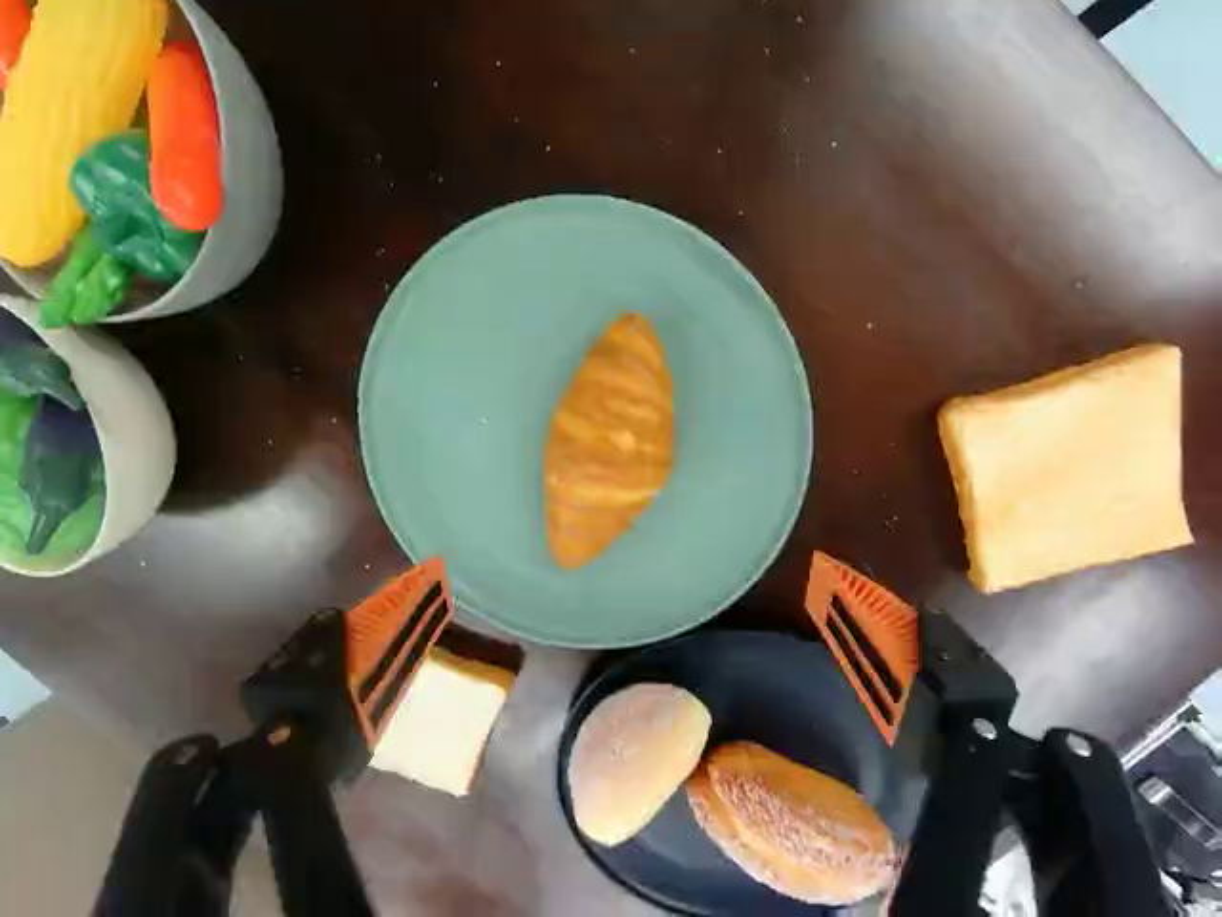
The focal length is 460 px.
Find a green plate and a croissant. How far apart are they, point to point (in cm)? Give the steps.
Green plate: pixel (449, 402), depth ≈ 26.0 cm
Croissant: pixel (611, 440), depth ≈ 23.1 cm
Offset in the image plane ≈ 9.7 cm
Depth offset = 26.0 - 23.1 = 2.9 cm
Total distance = sqrt(offset in the image plane^2 + depth offset^2) = sqrt(9.7^2 + 2.9^2) = 10.1 cm
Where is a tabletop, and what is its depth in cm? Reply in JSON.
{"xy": [860, 115], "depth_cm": 21.8}
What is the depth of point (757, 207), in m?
0.233
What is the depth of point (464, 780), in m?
0.330
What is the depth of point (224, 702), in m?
0.356
